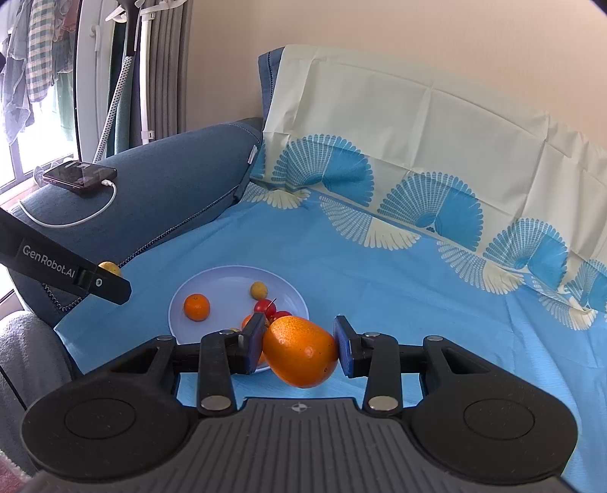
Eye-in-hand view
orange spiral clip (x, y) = no orange spiral clip in this image
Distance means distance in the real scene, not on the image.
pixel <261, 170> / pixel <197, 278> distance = 39.0 centimetres
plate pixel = <227, 284>
